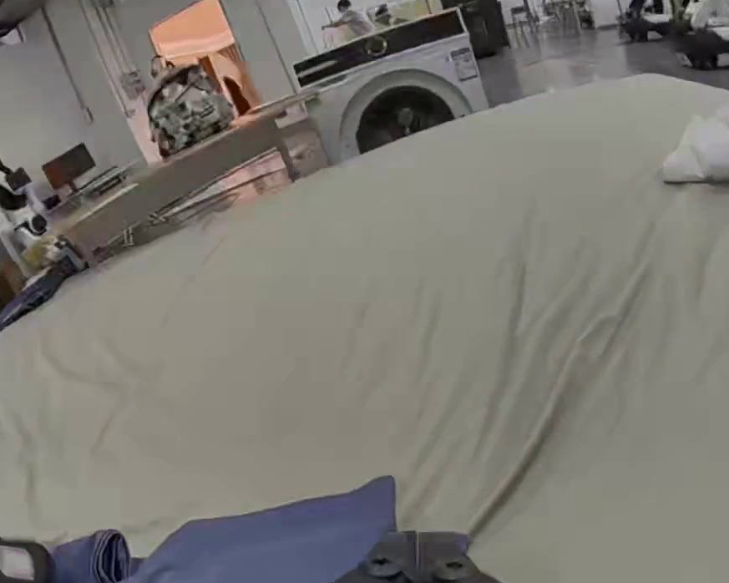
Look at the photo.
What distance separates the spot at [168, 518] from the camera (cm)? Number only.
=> 34.1
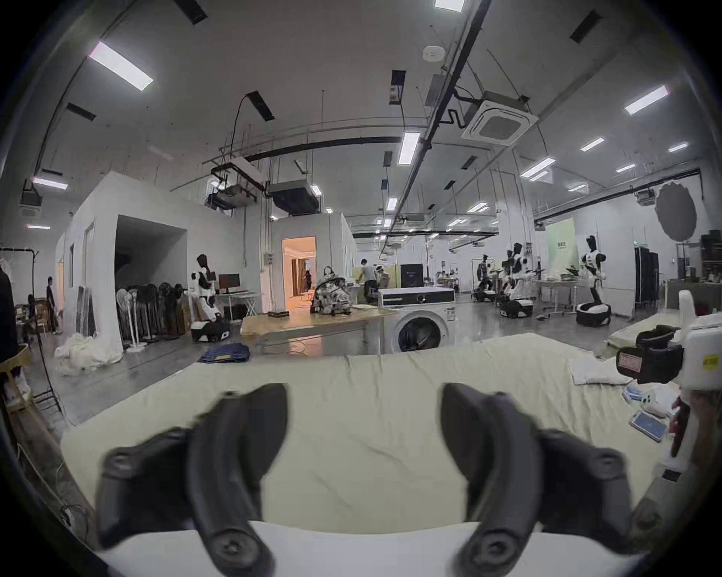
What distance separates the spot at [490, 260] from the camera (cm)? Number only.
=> 641.4
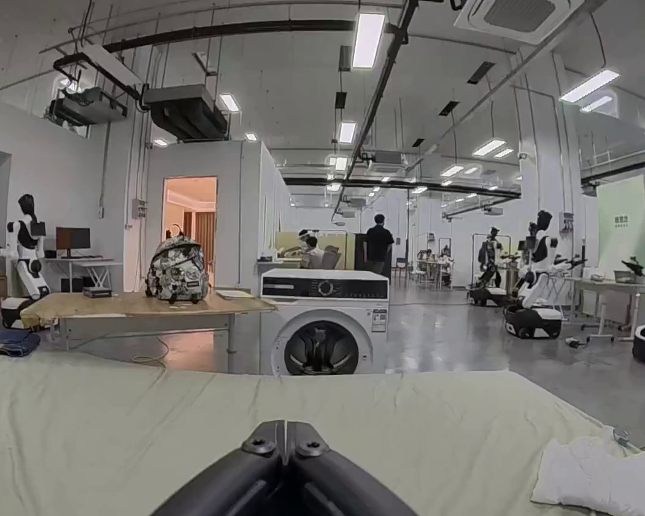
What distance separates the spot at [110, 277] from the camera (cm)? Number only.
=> 549.8
